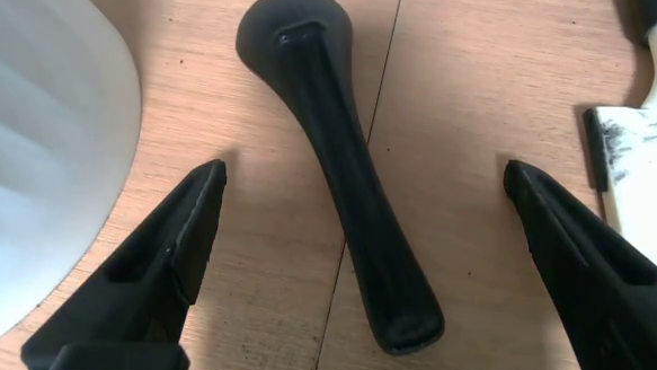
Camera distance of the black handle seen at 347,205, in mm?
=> 128 mm.
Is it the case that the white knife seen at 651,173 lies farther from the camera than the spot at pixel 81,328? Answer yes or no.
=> Yes.
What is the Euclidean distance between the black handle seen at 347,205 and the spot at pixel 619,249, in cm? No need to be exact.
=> 8 cm.
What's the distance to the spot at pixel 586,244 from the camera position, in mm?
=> 84 mm.
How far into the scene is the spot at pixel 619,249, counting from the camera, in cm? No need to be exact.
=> 8 cm.
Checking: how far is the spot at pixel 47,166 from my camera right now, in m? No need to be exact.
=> 0.11 m.
